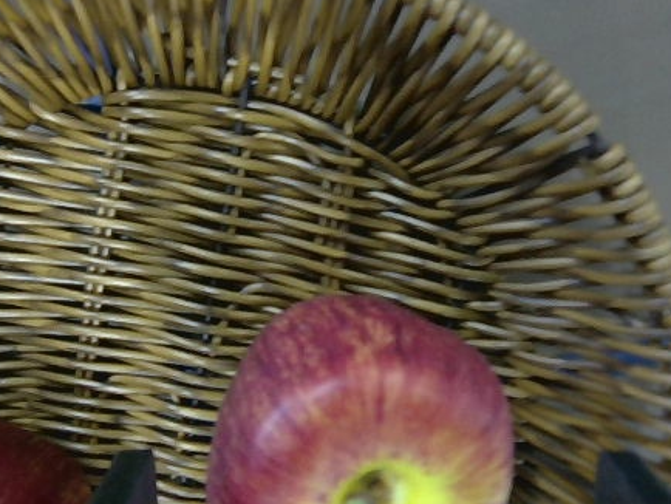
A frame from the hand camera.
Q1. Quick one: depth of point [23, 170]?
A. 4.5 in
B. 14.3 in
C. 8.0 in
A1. C.

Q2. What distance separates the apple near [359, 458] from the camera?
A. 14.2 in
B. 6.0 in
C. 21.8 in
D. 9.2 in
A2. B.

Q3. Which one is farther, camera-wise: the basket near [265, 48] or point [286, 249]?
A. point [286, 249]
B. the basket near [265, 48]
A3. A.

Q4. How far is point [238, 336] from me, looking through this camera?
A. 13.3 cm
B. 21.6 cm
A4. B.

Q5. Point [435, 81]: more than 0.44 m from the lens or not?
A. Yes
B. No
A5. B.

